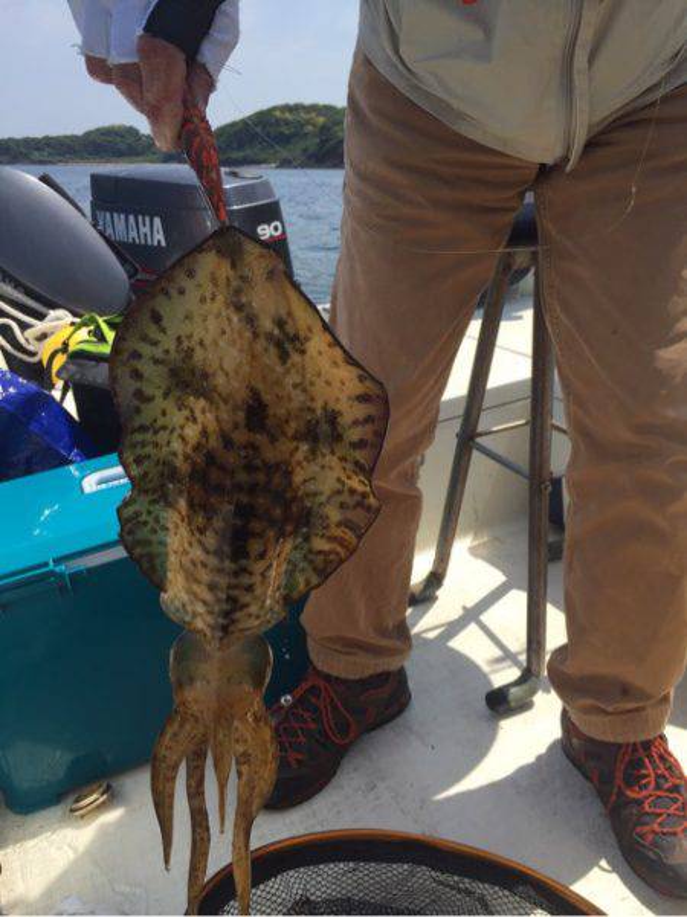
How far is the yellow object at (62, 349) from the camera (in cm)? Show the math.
Edge pixels: (86, 328), (52, 384)
Physical size ≈ 22.8 cm
Apparent size = √((86 - 52)² + (384 - 328)²) = 66 px
Focal length ≈ 750 px
Distance from the camera = focal length · physical size / apparent size = 750 · 22.8 / 66 = 259.1 cm
